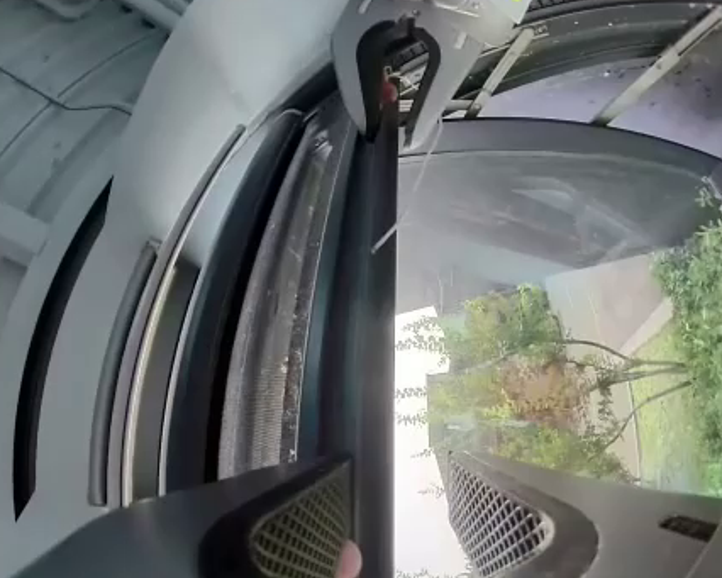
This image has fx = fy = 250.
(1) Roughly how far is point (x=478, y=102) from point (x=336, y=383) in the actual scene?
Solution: 429 mm
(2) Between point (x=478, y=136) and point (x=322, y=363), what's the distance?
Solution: 409 mm
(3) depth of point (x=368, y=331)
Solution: 123 mm
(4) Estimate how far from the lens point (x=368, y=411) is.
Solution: 108 mm
